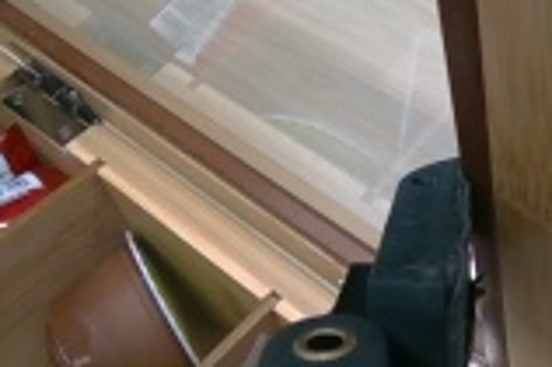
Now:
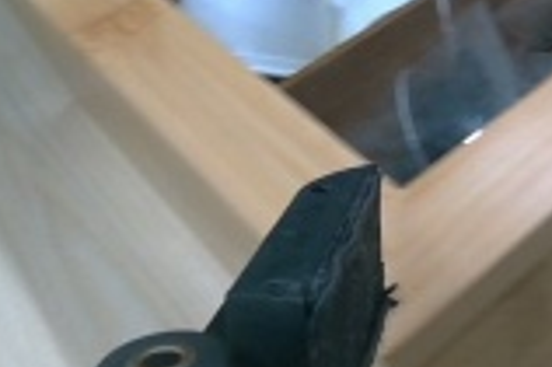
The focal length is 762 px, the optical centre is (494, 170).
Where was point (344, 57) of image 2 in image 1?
out of view
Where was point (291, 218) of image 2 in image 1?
on the gripper
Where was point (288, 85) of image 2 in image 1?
out of view
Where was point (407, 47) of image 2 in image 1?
out of view
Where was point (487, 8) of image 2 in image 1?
out of view
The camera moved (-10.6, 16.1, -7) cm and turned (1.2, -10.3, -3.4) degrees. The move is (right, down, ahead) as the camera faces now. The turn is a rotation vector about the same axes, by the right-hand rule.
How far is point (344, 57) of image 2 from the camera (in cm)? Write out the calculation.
Same point in image 1: out of view, so can't triangulate
Depth ≈ 18.7 cm
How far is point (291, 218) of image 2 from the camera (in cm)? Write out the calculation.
Same point in image 1: it moves with the camera, so can't triangulate
Depth ≈ 8.5 cm
